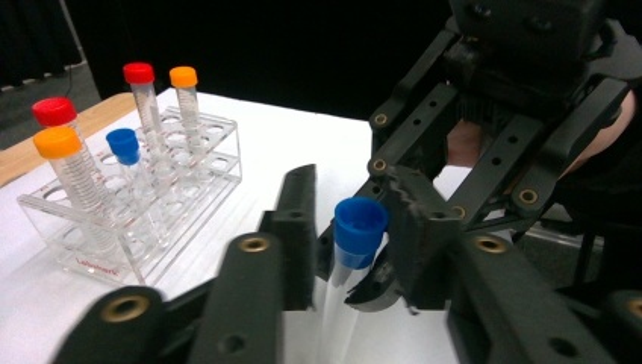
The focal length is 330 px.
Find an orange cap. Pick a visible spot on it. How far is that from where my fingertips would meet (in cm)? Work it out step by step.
Where the fingertips would meet: pixel (349, 204), depth ≈ 11.4 cm
Orange cap: pixel (56, 140), depth ≈ 18.7 cm
Ahead = object depth - fingertip depth = 18.7 - 11.4 = 7.3 cm
Right of the fingertips ≈ -16.1 cm
Down from the fingertips ≈ -3.2 cm
Total distance = √(ahead² + right² + down²) = √(7.3² + (-16.1)² + (-3.2)²) = 18.0 cm
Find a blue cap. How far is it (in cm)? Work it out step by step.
Position in the image: (359, 213)
Edges: (361, 197), (361, 267)
Size in the image = 267 - 197 = 70 px
Actual size ≈ 2.3 cm
Distance = focal length × actual size / size in the image = 330 × 2.3 / 70 = 10.8 cm
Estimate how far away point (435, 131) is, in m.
0.139
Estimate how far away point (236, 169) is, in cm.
37.4
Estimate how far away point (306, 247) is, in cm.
7.5
